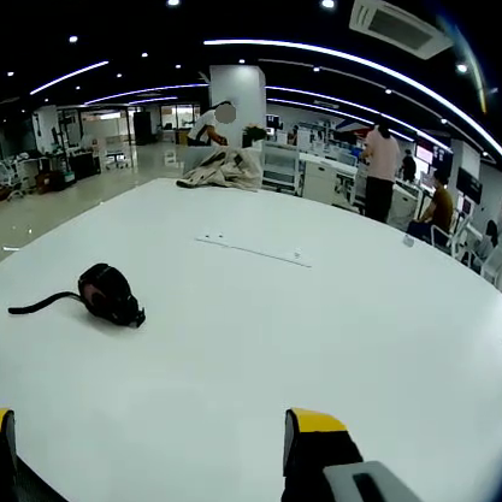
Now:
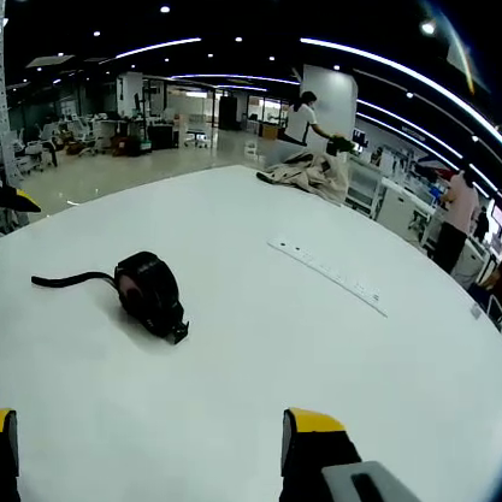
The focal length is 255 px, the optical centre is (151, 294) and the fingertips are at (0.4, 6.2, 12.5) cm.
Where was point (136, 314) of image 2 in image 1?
[102, 314]
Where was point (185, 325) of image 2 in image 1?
[142, 311]
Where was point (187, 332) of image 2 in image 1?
[144, 317]
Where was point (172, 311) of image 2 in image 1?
[129, 302]
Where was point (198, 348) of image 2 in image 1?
[158, 332]
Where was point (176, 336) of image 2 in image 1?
[137, 322]
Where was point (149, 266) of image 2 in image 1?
[104, 272]
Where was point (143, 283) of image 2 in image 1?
[103, 286]
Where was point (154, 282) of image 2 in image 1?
[111, 283]
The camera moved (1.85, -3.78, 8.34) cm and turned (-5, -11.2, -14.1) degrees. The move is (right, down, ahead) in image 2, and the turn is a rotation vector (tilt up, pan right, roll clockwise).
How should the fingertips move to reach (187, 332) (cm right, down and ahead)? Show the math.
Match in image 1: (144, 317)
Lens distortion: small
Without the rotation = (144, 317) rotated by (5, 11.2, 14.1) degrees = (191, 299)
Parallax in y = 299 − 332 = -33 px
Pixels from centre = 299 − 294 = 5 px
Depth = (focal length × move down − pixels from centre × move ahead) / parallax = (255 × (-3.78) − 5 × 8.34) / (-33) = (-963.9 − 41.7) / (-33) = -1005.6 / (-33) = 30.5 cm
Right of the camera ≈ 4.4 cm
Down from the camera ≈ 4.7 cm
From the fingertips = (right, down, depth) − fingertips = (4.4, 4.7, 30.5) − (0.4, 6.2, 12.5) = (4.0, -1.5, 18.0) cm
If I closed now, would that point be between the fingertips? no
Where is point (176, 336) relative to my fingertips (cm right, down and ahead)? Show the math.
Match in image 1: (137, 322)
Lens distortion: small
Without the rotation = (137, 322) rotated by (5, 11.2, 14.1) degrees = (183, 302)
Parallax in y = 302 − 336 = -34 px
Pixels from centre = 302 − 294 = 8 px
Depth = (focal length × move down − pixels from centre × move ahead) / parallax = (255 × (-3.78) − 8 × 8.34) / (-34) = (-963.9 − 66.72) / (-34) = -1030.62 / (-34) = 30.3 cm
Right of the camera ≈ 3.1 cm
Down from the camera ≈ 5.1 cm
From the fingertips = (right, down, depth) − fingertips = (3.1, 5.1, 30.3) − (0.4, 6.2, 12.5) = (2.7, -1.1, 17.8) cm
If I closed now, would that point be between the fingertips? no
